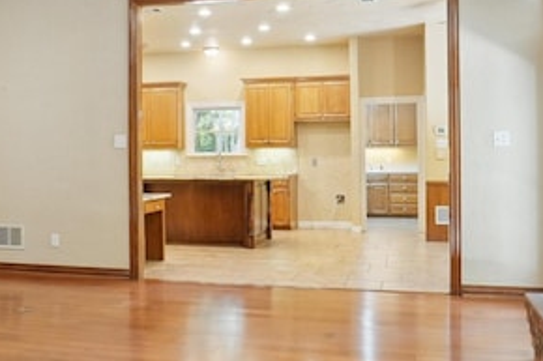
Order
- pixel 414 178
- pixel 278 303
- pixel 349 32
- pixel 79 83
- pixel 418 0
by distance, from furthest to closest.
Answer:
pixel 414 178 → pixel 349 32 → pixel 418 0 → pixel 79 83 → pixel 278 303

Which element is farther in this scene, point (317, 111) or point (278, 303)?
point (317, 111)

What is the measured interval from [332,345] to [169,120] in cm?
758

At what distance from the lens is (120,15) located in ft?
18.9

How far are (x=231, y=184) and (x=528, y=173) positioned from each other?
150 inches

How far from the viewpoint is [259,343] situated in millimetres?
3741

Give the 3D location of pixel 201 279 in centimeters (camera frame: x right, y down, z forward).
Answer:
(-67, 93, 580)

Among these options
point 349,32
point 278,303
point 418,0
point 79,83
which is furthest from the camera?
point 349,32

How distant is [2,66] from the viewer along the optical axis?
6065 mm

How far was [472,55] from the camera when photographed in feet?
17.2

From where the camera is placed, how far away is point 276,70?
10.5 metres

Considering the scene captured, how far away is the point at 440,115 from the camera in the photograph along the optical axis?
28.3 feet

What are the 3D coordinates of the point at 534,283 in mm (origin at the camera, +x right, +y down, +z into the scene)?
(2068, 818, 5157)

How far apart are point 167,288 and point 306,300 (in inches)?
48.1

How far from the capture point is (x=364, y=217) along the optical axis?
32.9 ft

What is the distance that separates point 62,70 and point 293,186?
17.2 ft

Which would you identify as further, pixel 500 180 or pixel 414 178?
pixel 414 178

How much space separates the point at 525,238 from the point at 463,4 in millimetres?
1947

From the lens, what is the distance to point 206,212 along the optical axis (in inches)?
325

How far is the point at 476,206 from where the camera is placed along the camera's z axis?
206 inches

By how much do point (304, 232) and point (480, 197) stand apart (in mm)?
4847

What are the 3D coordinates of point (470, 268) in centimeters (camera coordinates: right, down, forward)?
(160, 72, 524)
